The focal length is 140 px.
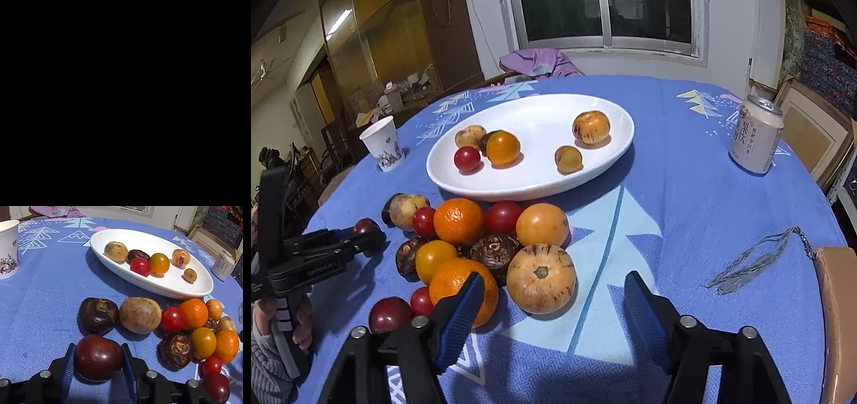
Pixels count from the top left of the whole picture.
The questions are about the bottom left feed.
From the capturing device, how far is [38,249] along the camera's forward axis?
245 millimetres

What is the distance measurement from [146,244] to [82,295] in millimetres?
247

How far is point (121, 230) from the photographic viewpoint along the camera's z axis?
0.324 m

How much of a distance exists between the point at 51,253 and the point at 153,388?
0.272 m

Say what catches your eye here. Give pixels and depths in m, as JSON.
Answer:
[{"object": "dark plum", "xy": [98, 356], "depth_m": 0.094}]

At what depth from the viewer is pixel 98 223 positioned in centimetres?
42.1

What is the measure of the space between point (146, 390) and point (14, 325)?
14.2cm

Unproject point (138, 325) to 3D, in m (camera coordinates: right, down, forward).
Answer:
(0.017, 0.019, 0.131)

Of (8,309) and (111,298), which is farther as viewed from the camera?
(111,298)

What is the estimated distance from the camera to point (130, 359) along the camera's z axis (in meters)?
0.094

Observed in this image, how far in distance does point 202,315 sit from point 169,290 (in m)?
0.053

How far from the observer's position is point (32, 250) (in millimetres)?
240

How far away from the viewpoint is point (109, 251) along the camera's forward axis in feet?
0.721

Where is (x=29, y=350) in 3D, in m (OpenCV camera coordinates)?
(-0.086, 0.043, 0.110)

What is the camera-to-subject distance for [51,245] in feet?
0.868

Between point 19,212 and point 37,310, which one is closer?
point 37,310

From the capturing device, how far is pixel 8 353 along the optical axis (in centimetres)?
9.8

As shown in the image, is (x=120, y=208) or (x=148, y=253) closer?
(x=148, y=253)
